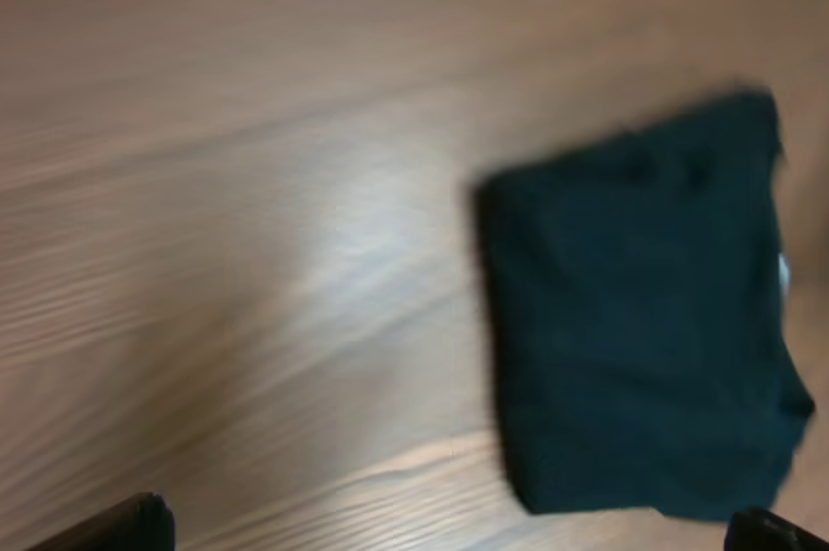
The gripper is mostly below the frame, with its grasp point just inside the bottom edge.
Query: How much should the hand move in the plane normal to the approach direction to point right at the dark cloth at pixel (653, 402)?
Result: 13.5 centimeters right, then 14.6 centimeters down
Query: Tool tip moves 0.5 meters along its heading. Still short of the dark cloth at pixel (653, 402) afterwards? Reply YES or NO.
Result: NO
